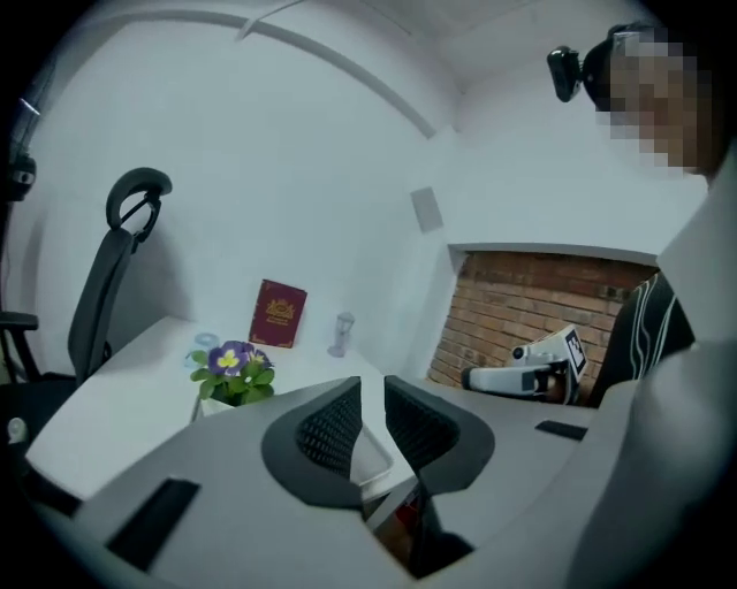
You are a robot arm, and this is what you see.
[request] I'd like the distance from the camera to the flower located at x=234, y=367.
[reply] 17.4 centimetres
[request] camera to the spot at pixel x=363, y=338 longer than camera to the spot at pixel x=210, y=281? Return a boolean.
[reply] true
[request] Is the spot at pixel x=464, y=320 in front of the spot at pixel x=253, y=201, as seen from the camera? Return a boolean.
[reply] false
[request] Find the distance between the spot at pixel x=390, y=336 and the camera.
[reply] 90.1 centimetres
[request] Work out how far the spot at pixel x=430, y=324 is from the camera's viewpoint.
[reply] 85.4 centimetres
